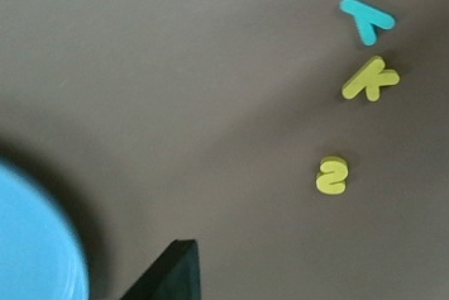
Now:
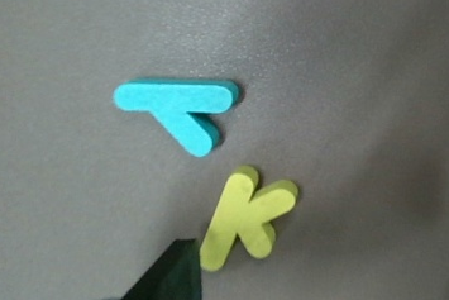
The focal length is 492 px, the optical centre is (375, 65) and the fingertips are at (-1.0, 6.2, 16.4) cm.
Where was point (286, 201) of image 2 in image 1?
[393, 78]
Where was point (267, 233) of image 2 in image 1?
[378, 91]
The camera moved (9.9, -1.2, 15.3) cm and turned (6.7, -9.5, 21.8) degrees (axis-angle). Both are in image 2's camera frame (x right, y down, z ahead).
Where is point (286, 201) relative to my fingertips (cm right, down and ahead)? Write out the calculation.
Same point in image 1: (393, 78)
Lens distortion: small
With the camera's turn undone = (393, 78) rotated by (-6.7, 9.5, -21.8) degrees = (489, 112)
Disparity in x = 489 - 286 = 203 px
Pixels from centre = 489 - 375 = 114 px
Depth = (focal length · move right - pixels from centre · move ahead) / disparity = (492 · 9.9 - 114 · 15.3) / 203 = (4870.8 - 1744.2) / 203 = 3126.6 / 203 = 15.4 cm
Right of the camera = (x - centre x) · depth / focal length = (286 - 375) · 15.4 / 492 = -2.8 cm
Down from the camera = (y - centre y) · depth / focal length = (201 - 65) · 15.4 / 492 = 4.3 cm
Offset = (right, down, depth) - fingertips = (-2.8, 4.3, 15.4) - (-1.0, 6.2, 16.4) = (-1.8, -1.9, -1.0) cm
Would the fingertips close on that exact spot? no
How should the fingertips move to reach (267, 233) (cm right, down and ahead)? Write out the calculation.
Same point in image 1: (378, 91)
Lens distortion: small
With the camera's turn undone = (378, 91) rotated by (-6.7, 9.5, -21.8) degrees = (480, 130)
Disparity in x = 480 - 267 = 213 px
Pixels from centre = 480 - 375 = 105 px
Depth = (focal length · move right - pixels from centre · move ahead) / disparity = (492 · 9.9 - 105 · 15.3) / 213 = (4870.8 - 1606.5) / 213 = 3264.3 / 213 = 15.3 cm
Right of the camera = (x - centre x) · depth / focal length = (267 - 375) · 15.3 / 492 = -3.4 cm
Down from the camera = (y - centre y) · depth / focal length = (233 - 65) · 15.3 / 492 = 5.2 cm
Offset = (right, down, depth) - fingertips = (-3.4, 5.2, 15.3) - (-1.0, 6.2, 16.4) = (-2.4, -1.0, -1.1) cm
Would the fingertips close on that exact spot? maybe
